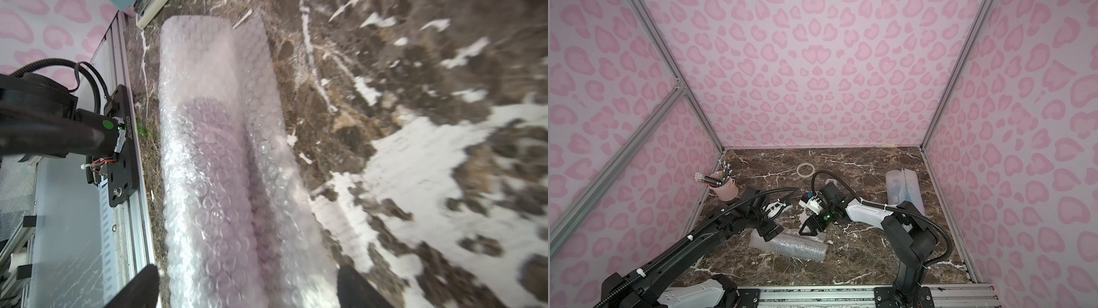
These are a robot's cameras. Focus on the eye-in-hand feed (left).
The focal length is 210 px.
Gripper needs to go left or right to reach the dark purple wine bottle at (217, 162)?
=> left
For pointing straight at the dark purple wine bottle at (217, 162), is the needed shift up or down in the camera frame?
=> up
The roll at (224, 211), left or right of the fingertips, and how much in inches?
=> left: 0.6 in
